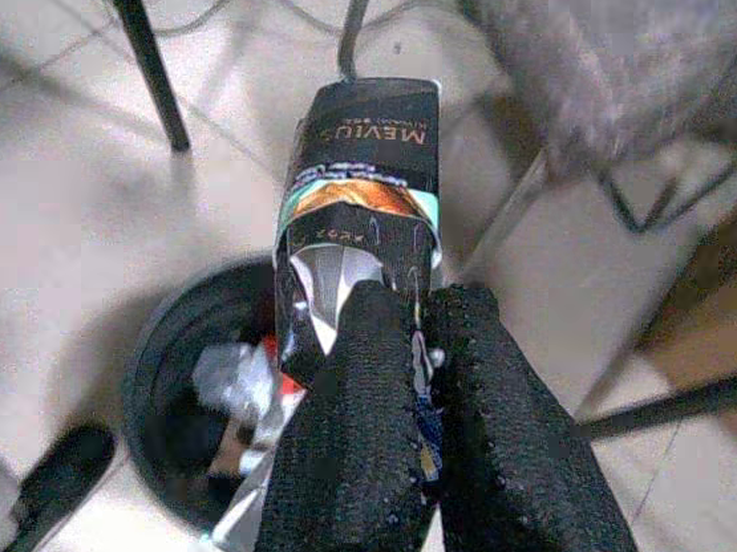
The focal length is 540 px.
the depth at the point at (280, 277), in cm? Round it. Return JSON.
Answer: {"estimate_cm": 12}
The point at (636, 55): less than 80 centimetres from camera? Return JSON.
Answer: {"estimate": true}
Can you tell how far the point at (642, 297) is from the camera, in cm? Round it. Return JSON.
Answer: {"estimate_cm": 80}
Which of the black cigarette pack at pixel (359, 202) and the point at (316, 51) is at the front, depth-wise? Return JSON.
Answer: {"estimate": "black cigarette pack at pixel (359, 202)"}
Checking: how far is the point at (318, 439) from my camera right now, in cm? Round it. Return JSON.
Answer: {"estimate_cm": 6}
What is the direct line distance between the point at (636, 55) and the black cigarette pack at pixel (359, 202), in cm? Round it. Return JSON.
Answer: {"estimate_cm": 36}
